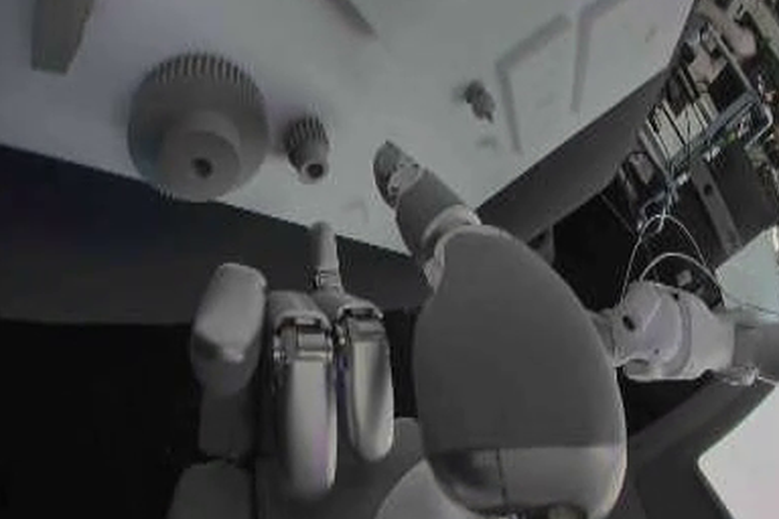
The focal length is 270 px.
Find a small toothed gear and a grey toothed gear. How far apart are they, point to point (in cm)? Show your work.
Small toothed gear: pixel (309, 144), depth ≈ 11.8 cm
Grey toothed gear: pixel (197, 128), depth ≈ 7.7 cm
Difference across the image ≈ 3.1 cm
Depth difference = 11.8 - 7.7 = 4.1 cm
Straight-line distance = sqrt(difference across the image^2 + depth difference^2) = sqrt(3.1^2 + 4.1^2) = 5.1 cm
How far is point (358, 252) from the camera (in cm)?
28.2
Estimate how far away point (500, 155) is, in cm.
23.3
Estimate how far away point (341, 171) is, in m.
0.17
